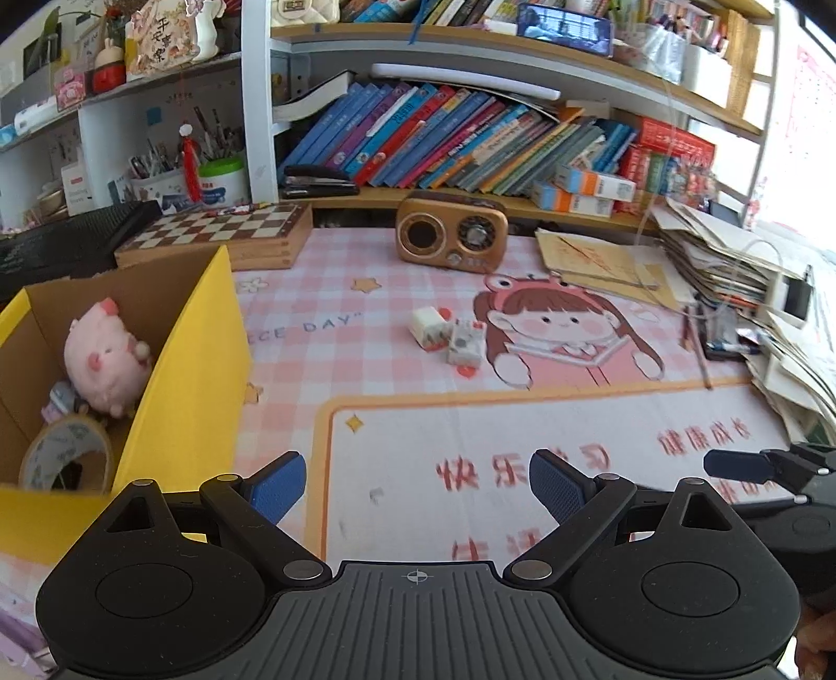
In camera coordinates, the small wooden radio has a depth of 45.0 cm.
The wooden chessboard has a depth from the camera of 44.3 cm.
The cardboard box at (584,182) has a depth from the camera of 56.9 cm.
